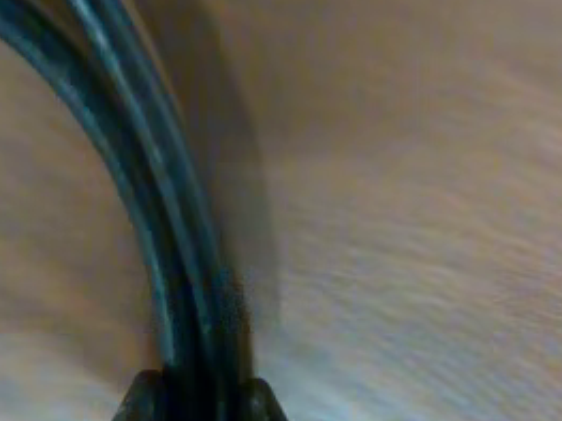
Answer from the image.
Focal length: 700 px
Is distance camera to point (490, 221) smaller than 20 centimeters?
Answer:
yes
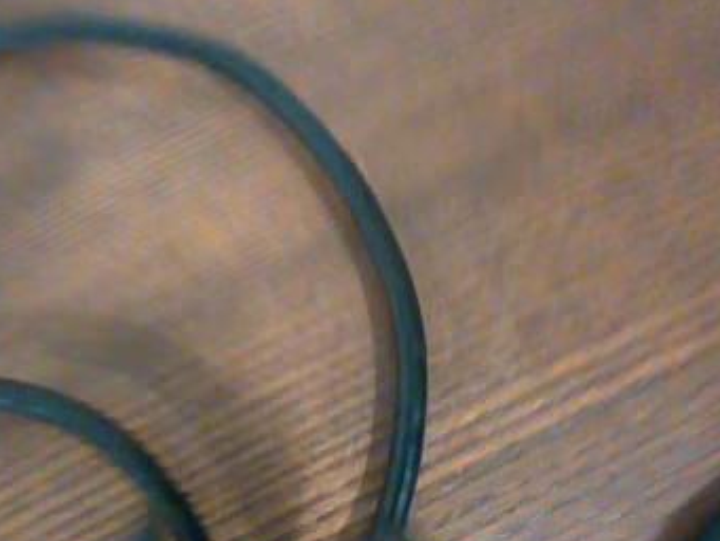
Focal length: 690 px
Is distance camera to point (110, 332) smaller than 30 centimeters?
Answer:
yes
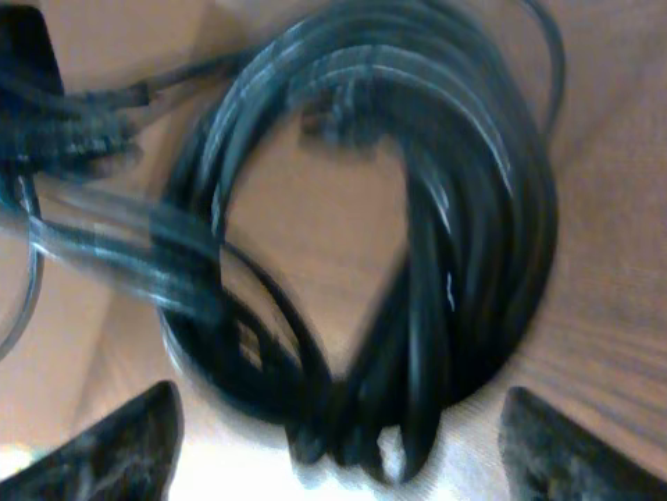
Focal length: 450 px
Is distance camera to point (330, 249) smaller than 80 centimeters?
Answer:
yes
